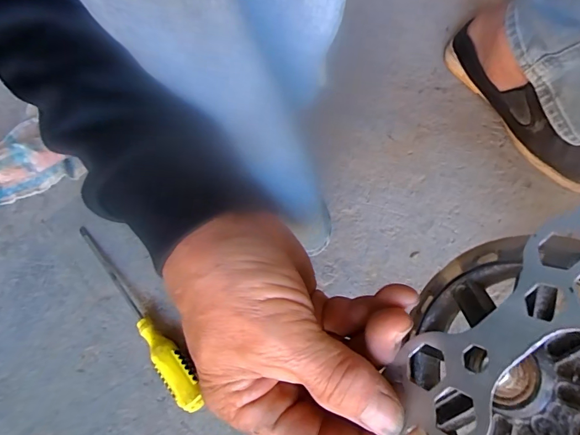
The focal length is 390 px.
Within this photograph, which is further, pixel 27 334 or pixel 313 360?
pixel 27 334

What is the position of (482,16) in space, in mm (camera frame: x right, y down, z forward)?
(237, -247, 475)

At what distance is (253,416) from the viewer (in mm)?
155

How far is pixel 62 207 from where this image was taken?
472 millimetres

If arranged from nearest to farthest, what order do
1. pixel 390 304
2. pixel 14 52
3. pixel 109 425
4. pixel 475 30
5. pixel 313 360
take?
1. pixel 313 360
2. pixel 390 304
3. pixel 14 52
4. pixel 109 425
5. pixel 475 30

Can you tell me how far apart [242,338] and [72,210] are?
411 mm

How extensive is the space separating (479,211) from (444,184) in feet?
0.163

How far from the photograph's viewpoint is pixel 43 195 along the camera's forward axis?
476 mm

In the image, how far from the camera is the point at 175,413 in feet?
1.244

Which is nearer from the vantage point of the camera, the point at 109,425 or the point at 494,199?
the point at 109,425

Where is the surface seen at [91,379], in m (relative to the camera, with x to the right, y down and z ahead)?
(-0.201, 0.164, 0.390)

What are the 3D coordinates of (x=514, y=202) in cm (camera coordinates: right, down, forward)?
(26.1, -1.8, 44.9)

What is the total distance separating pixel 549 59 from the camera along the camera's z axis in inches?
15.18

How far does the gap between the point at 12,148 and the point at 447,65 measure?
22.30 inches

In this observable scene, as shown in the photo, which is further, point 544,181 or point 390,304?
point 544,181

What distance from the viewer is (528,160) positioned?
462 millimetres

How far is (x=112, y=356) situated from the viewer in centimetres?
40.1

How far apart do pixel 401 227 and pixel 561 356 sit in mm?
317

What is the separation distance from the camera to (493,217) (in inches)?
17.45

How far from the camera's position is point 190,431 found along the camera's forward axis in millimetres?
373

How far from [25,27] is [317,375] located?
207 millimetres

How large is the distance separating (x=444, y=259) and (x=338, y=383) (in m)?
0.319

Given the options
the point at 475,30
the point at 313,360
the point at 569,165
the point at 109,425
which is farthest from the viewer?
the point at 475,30
